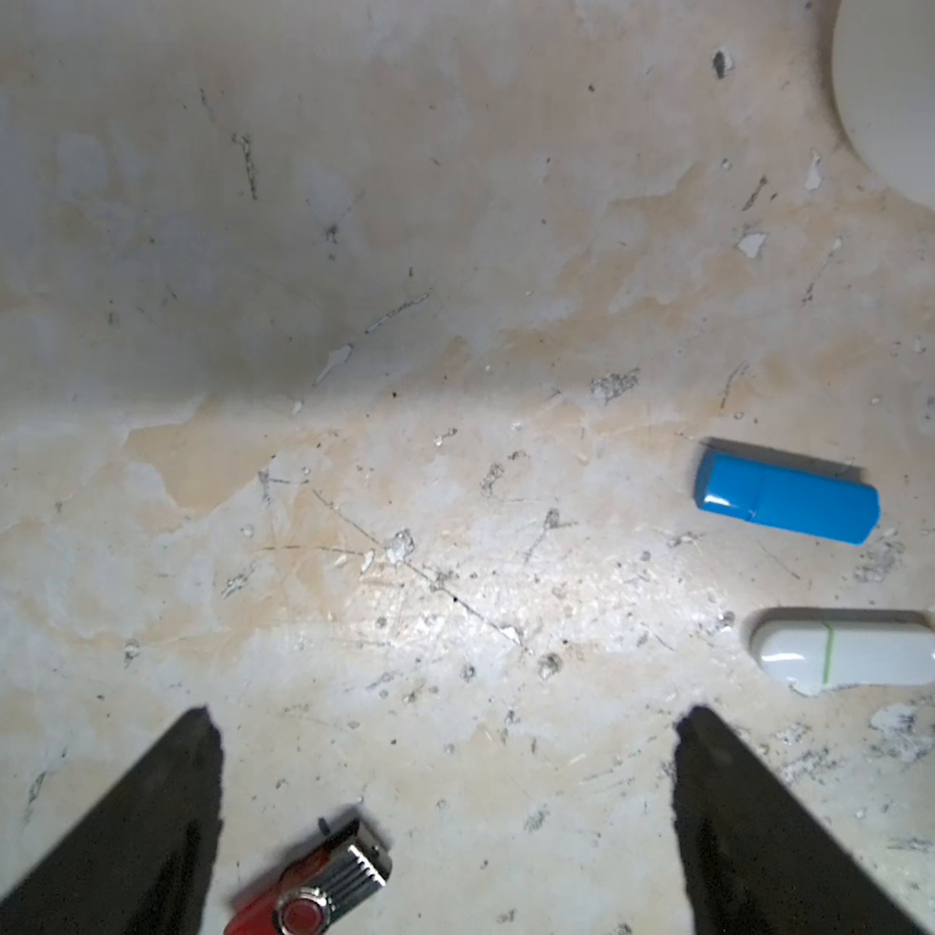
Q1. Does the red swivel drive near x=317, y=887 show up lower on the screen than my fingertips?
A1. Yes.

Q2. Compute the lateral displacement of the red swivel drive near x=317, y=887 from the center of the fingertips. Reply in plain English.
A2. 1.9 in left, approximately.

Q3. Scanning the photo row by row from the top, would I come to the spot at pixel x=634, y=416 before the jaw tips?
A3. Yes.

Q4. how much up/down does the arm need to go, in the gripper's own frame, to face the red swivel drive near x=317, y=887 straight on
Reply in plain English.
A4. 4.9 in down in the wrist view.

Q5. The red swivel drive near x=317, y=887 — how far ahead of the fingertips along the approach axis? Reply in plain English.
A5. Around 1.6 in to go.

